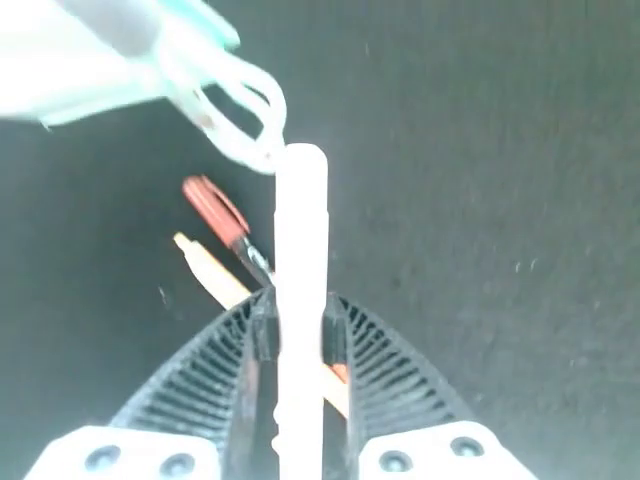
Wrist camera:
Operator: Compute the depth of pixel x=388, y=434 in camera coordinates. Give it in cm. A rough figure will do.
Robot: ~8 centimeters
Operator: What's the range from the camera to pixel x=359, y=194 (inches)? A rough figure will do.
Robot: ~10 inches
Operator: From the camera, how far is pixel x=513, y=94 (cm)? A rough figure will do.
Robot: ~25 centimeters
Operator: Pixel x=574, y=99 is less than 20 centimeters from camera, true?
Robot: No
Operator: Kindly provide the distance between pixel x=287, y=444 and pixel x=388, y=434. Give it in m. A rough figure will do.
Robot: ~0.07 meters
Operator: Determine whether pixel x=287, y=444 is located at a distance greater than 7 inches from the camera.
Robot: No
